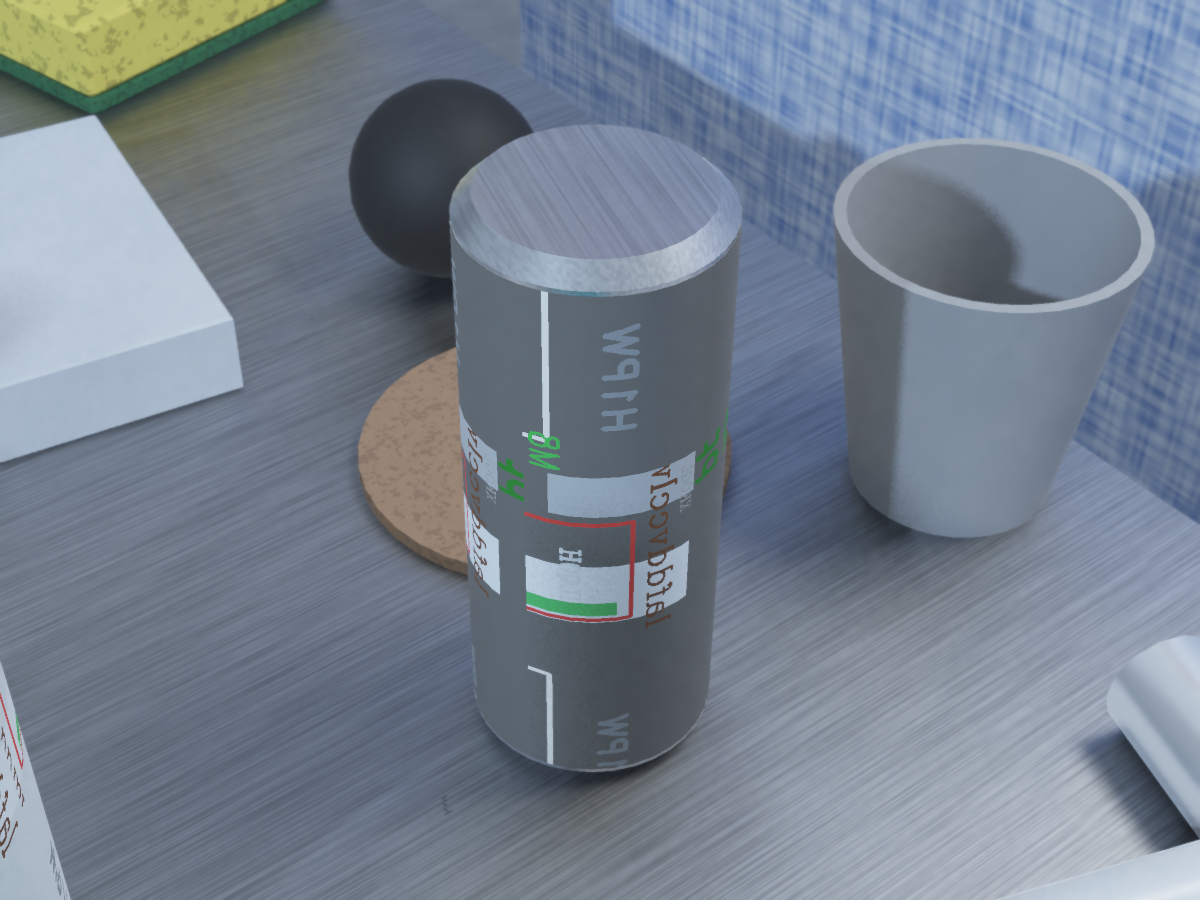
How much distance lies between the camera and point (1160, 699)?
1.265 feet

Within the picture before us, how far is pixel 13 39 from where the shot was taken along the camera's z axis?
61.5 centimetres

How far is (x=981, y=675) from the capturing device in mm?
421

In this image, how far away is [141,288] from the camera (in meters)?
0.493

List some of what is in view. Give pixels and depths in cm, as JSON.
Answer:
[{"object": "can", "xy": [593, 435], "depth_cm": 33.2}, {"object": "ball", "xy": [424, 165], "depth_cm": 50.0}]

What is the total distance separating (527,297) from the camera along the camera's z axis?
1.034 ft

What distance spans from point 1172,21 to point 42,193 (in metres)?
0.378

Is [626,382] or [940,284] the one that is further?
[940,284]

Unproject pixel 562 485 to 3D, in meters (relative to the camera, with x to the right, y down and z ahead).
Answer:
(-0.007, 0.007, 0.340)

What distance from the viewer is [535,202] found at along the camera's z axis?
12.80 inches

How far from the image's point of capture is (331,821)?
38.7cm

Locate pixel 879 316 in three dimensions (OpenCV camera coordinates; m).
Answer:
(0.064, -0.030, 0.417)

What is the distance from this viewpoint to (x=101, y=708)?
41.1 cm

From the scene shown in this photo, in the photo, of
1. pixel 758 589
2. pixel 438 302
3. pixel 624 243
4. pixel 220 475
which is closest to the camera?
pixel 624 243

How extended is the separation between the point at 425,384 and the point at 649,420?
6.78 inches

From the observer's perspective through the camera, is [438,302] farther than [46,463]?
Yes

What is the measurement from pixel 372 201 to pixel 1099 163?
303 mm

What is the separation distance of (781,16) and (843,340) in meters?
0.384
